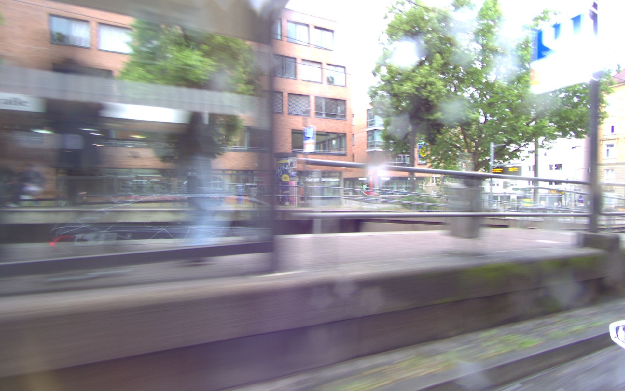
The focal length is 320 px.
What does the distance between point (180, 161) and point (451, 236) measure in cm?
299

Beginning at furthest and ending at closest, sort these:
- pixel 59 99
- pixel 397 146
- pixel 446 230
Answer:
pixel 397 146 → pixel 446 230 → pixel 59 99

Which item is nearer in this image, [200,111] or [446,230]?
[200,111]

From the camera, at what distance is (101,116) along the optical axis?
209cm

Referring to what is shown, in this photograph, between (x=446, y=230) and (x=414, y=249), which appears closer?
(x=446, y=230)

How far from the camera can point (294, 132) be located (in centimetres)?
3223

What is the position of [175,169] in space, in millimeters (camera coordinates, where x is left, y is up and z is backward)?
(1188, 230, -2725)

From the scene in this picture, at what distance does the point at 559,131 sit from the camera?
84.7 ft

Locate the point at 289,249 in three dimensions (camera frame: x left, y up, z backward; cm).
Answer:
(33, -65, -417)

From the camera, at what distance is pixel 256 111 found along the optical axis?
2.41 m

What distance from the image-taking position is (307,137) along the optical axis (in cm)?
1360

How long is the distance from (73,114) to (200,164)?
38.3 inches

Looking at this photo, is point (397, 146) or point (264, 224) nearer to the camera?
point (264, 224)

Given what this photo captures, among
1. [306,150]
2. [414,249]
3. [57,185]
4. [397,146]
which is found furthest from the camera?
[397,146]

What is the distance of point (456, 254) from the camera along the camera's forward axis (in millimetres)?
3998

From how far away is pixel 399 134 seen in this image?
23640mm

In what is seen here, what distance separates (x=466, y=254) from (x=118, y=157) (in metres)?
3.78

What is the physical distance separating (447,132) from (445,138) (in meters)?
2.31

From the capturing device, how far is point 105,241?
234 centimetres

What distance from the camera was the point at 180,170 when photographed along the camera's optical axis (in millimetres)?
2822

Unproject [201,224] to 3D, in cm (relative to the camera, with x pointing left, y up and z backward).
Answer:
(103, -23, -289)

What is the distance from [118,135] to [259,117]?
3.16ft

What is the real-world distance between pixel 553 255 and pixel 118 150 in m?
4.84
